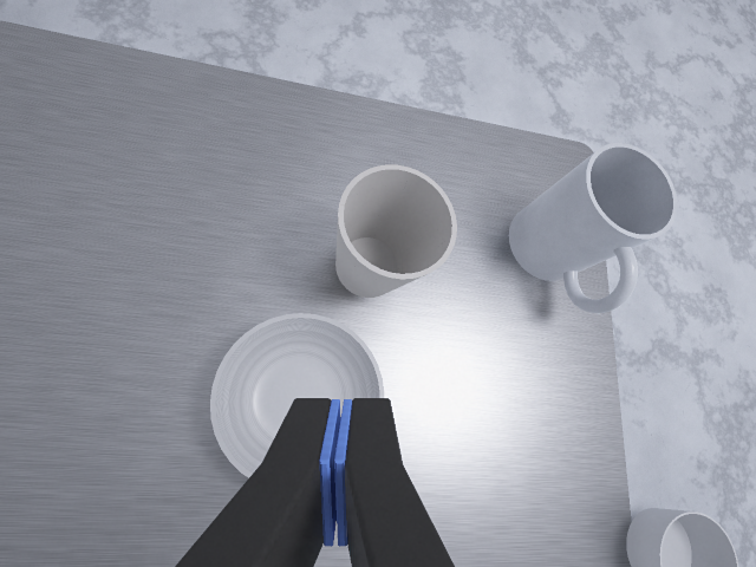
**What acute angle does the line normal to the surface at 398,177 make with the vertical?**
83 deg.

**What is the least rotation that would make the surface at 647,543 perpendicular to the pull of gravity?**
83 deg.

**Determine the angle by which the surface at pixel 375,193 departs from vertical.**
7 deg.

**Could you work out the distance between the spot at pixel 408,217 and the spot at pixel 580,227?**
11 centimetres.

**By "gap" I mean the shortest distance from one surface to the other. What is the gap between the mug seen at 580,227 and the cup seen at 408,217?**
9 centimetres.

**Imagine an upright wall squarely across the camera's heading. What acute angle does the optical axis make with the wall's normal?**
70 deg.

